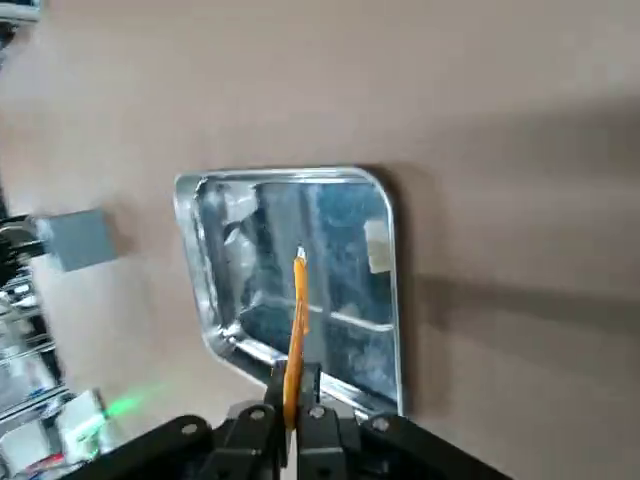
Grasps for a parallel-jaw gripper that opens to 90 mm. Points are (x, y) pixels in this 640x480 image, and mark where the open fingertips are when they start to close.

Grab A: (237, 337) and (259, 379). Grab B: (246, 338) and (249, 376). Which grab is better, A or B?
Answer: B

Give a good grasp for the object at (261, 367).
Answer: [[233, 151], [244, 190]]

